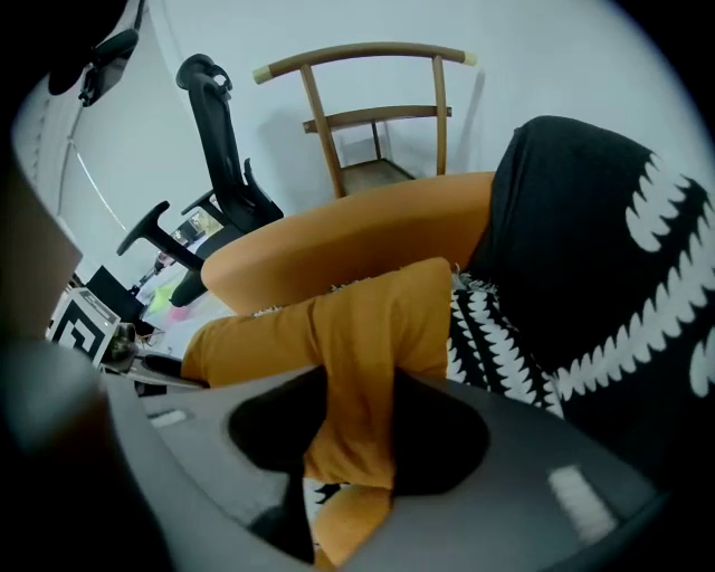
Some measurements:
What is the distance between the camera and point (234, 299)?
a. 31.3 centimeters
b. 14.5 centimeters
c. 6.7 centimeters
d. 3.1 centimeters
a.
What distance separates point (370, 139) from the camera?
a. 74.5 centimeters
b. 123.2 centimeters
a.
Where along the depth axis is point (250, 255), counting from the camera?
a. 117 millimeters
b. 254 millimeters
b.
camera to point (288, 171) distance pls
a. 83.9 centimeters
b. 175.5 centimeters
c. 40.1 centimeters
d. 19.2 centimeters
a.
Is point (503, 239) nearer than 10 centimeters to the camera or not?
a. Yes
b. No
b.
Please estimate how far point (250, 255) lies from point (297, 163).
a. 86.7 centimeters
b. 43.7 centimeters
a.
